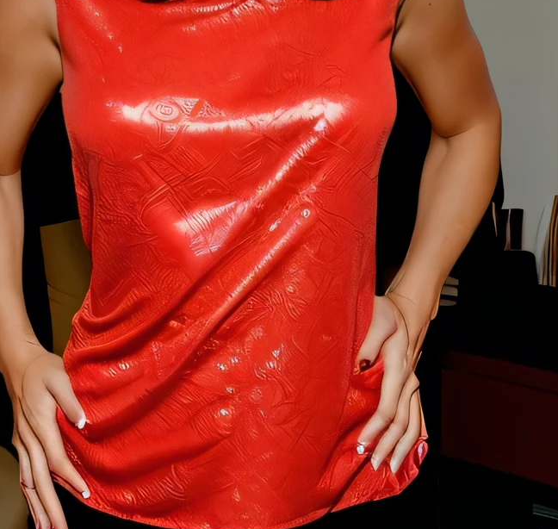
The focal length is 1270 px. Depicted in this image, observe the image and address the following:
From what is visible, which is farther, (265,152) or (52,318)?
(52,318)

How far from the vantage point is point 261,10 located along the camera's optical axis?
3.72 ft

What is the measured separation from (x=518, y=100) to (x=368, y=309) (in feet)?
6.47

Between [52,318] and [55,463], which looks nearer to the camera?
[55,463]

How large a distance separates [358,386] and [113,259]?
268mm

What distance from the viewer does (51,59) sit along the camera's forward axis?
1234 millimetres

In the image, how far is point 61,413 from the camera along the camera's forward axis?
1.25 metres

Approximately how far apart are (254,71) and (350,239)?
18 centimetres

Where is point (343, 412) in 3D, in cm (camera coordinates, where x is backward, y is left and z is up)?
(-121, -6, -14)

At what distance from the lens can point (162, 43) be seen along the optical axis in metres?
1.12

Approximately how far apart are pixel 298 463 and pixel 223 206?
9.7 inches

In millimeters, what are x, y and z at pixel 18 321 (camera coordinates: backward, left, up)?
(-1296, 266, -58)

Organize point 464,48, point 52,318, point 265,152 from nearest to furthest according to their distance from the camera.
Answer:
point 265,152 → point 464,48 → point 52,318

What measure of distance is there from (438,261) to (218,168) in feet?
1.13

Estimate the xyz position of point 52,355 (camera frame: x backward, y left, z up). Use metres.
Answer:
(-1.28, 0.23, -0.09)

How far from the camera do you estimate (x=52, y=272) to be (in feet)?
9.34

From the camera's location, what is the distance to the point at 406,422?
128cm

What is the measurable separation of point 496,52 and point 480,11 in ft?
0.37

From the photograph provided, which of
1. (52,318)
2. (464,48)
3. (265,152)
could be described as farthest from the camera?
(52,318)

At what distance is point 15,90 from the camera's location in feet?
4.12

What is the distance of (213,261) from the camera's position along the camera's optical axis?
1.13m

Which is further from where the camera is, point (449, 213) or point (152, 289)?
point (449, 213)

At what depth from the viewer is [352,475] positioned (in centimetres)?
123
